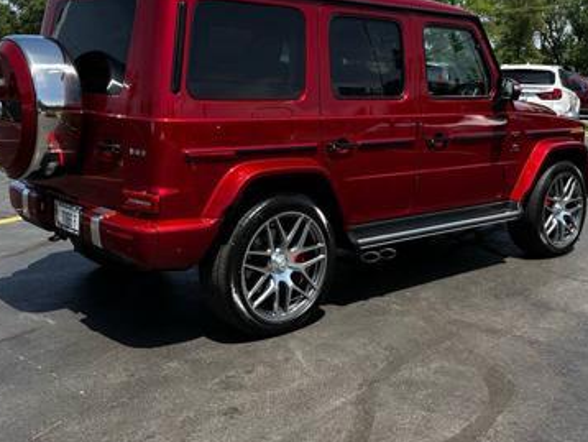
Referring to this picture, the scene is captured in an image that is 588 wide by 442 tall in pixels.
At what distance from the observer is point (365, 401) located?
3411mm

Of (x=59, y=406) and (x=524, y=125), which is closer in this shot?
(x=59, y=406)

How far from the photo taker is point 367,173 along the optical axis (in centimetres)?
444

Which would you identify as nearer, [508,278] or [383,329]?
[383,329]

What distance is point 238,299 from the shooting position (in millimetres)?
3954

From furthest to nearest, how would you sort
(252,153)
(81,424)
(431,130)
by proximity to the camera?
(431,130)
(252,153)
(81,424)

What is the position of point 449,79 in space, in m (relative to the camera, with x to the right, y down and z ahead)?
(1.12, -1.02, 4.94)

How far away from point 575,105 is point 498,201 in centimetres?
1325

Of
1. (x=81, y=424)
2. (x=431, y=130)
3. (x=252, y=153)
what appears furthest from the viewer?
(x=431, y=130)

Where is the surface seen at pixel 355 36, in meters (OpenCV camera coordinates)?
(0.39, -1.18, 4.37)

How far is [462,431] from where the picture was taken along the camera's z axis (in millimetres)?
3153

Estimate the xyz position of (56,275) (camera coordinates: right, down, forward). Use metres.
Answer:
(-1.75, 0.39, 5.29)

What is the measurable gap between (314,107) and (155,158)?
1.06m

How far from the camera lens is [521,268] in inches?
221

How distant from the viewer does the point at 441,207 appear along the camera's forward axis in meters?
5.02

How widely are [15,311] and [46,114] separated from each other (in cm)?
144

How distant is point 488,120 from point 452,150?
48 centimetres

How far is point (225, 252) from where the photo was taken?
3854 mm

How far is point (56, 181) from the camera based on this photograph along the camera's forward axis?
4289mm

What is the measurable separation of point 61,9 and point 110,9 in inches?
25.7

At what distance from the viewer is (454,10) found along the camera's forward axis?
510cm

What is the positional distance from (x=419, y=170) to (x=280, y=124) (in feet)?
4.12

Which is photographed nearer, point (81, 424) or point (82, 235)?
point (81, 424)
